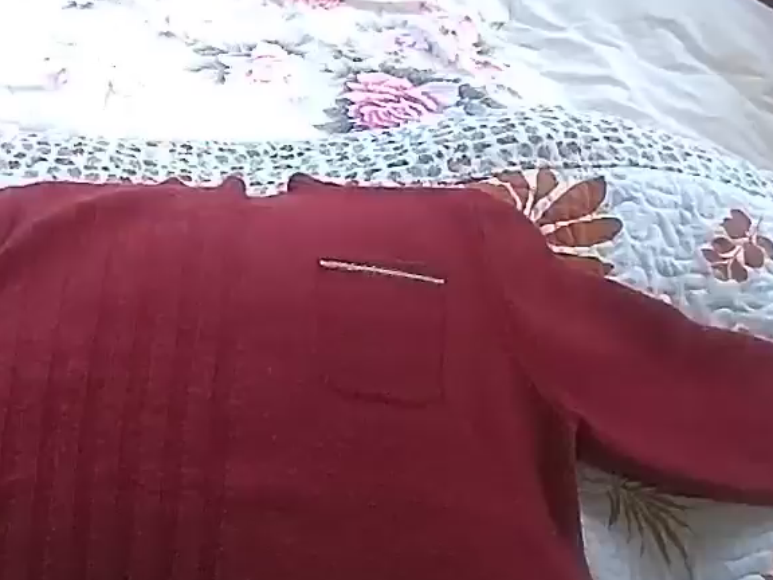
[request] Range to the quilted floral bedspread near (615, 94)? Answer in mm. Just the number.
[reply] 981
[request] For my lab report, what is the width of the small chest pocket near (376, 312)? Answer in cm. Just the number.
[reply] 8.3
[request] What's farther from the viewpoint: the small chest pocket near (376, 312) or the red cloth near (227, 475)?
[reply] small chest pocket
